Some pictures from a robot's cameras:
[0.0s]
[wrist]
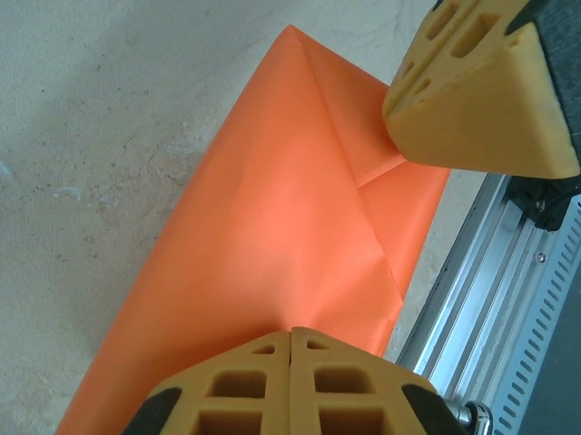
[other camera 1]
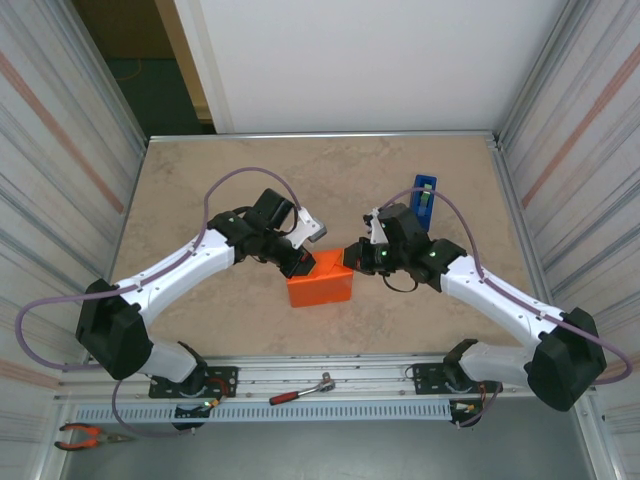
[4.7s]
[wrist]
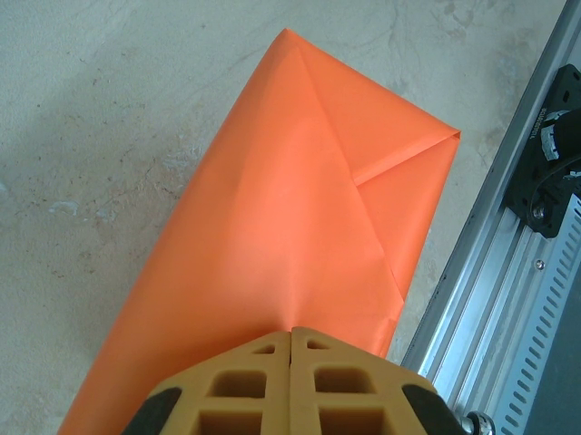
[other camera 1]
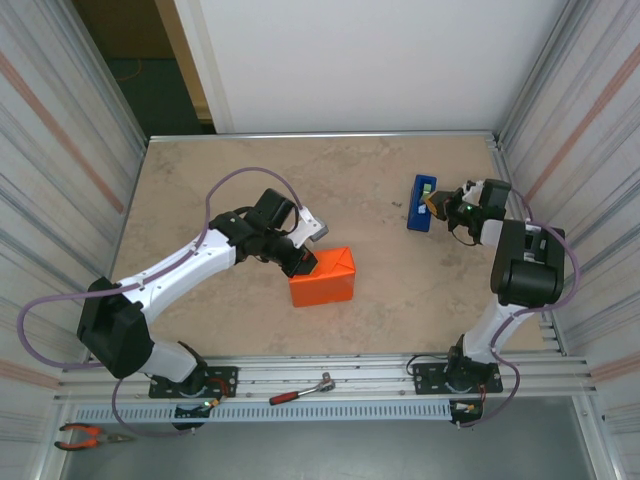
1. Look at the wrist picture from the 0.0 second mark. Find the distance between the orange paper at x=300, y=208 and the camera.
9.4 cm.
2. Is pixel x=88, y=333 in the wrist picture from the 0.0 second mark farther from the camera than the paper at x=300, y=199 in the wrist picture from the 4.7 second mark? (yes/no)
Yes.
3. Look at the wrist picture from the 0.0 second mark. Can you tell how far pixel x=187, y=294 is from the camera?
8.3 cm.
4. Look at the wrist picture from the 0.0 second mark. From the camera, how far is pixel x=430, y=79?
8.2 cm.
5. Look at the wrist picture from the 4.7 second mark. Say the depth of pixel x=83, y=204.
21.2 cm.
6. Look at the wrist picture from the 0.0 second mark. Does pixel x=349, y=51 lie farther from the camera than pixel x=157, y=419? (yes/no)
Yes.
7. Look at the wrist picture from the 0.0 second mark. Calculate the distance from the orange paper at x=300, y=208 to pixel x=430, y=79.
4.4 cm.
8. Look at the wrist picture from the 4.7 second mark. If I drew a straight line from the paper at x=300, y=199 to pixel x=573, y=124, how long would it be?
37.4 cm.
